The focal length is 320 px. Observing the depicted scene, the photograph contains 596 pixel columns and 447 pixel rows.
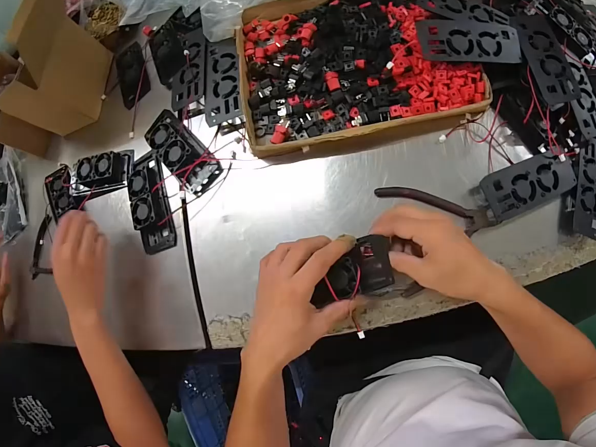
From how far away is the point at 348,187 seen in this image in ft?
1.225

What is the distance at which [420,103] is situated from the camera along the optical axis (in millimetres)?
337

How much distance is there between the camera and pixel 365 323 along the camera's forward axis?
1.139 ft

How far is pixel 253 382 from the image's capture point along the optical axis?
0.296 meters

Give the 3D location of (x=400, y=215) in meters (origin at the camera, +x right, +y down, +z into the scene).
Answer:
(0.101, -0.008, 0.300)

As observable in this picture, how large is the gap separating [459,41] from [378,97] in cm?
12.6

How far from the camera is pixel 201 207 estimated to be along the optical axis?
0.408 metres

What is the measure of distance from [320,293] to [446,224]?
0.143 m

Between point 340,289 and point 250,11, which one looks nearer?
point 340,289

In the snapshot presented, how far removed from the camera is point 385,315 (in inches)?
13.55

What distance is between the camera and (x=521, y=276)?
314 millimetres

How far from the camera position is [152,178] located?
41.3cm

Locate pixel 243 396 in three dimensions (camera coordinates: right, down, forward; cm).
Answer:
(-6.8, 19.0, 30.9)

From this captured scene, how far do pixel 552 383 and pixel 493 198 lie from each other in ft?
0.829

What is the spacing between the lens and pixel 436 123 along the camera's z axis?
1.120ft

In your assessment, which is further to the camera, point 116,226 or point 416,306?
point 116,226

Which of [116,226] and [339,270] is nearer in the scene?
[339,270]

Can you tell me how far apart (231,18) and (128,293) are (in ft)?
1.386

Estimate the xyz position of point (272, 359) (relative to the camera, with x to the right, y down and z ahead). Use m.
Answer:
(-0.028, 0.131, 0.287)

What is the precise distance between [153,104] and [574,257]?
0.658m

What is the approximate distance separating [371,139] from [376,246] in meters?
0.128
